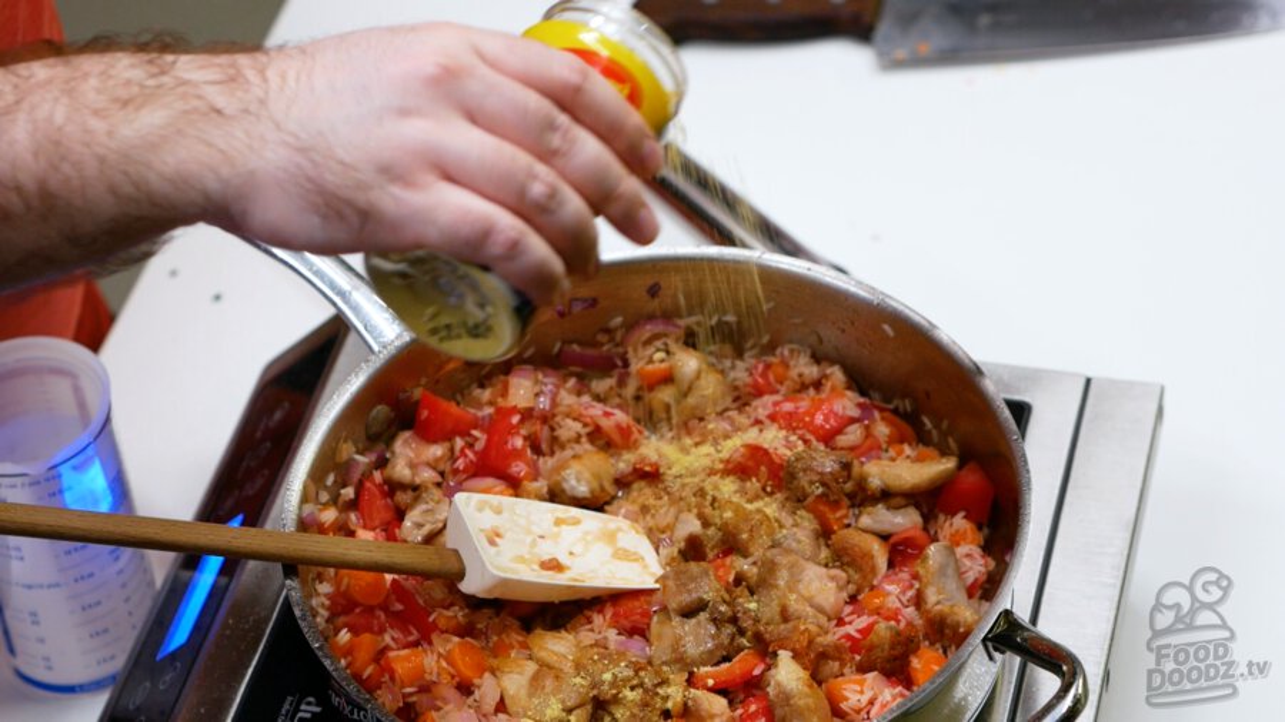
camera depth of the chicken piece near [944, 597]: 84.0 cm
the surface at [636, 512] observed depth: 90.8 cm
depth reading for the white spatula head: 86.1 cm
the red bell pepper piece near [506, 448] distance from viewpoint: 92.1 cm
